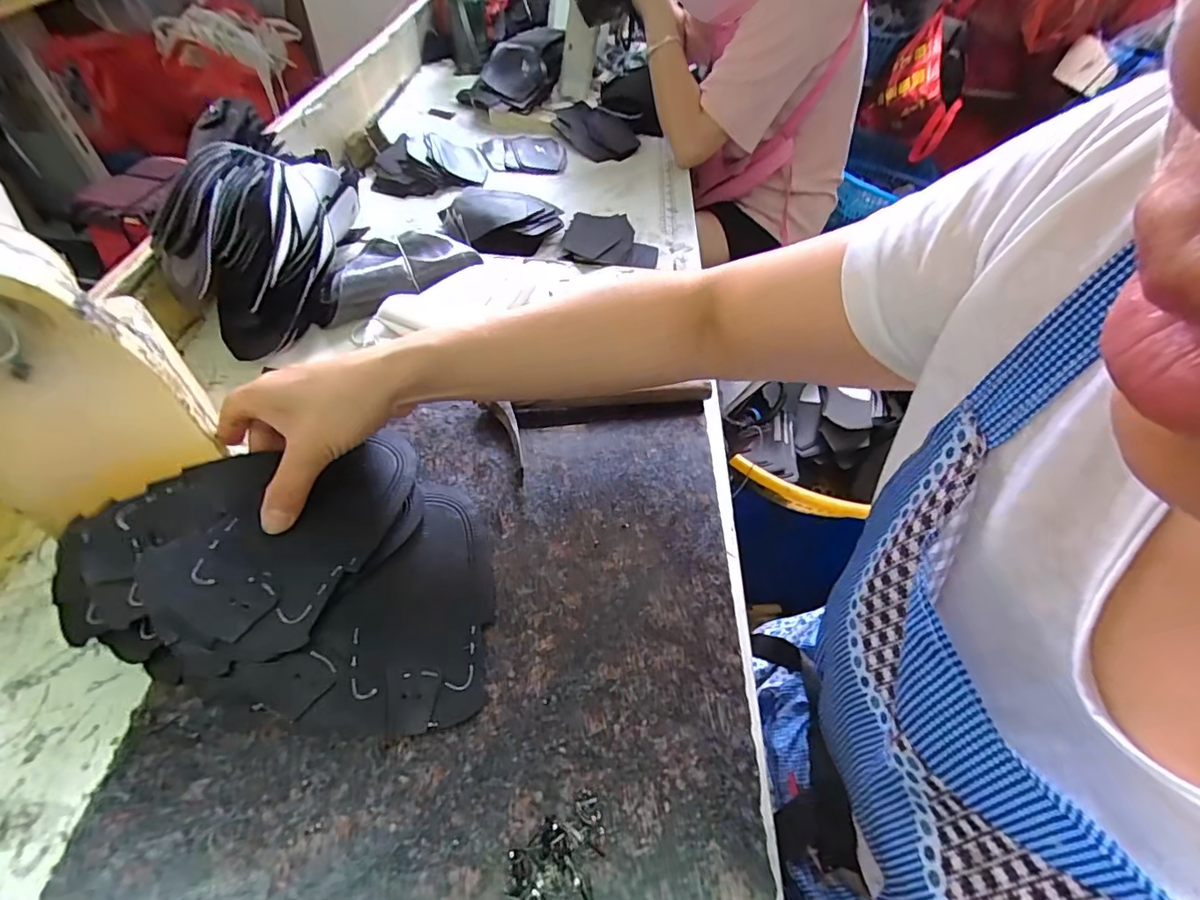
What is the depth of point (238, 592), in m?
0.299
